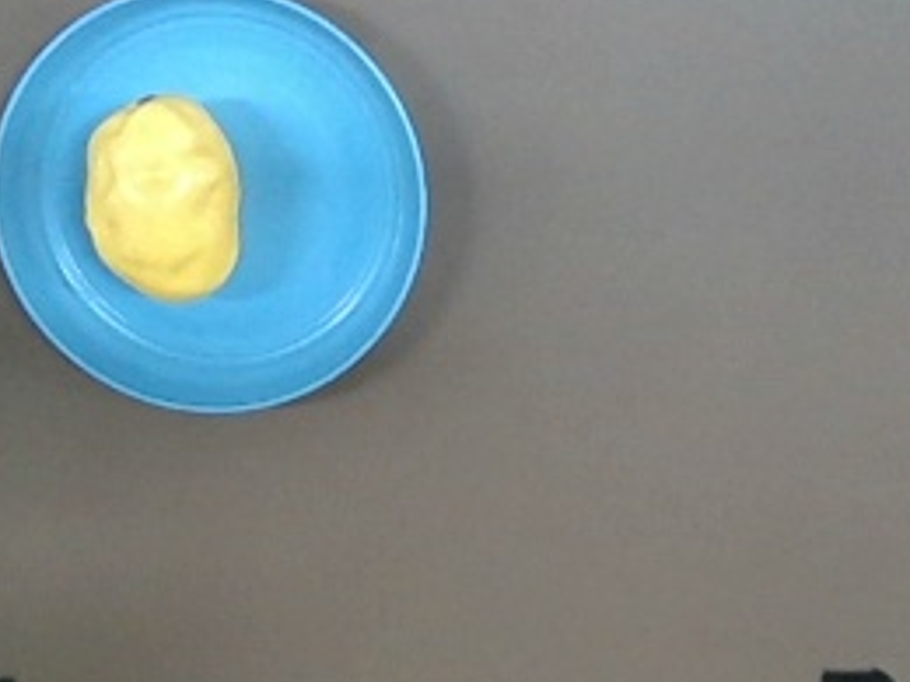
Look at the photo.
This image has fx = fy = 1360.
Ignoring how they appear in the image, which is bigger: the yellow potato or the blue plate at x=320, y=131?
blue plate
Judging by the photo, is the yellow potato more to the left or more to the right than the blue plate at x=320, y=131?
left
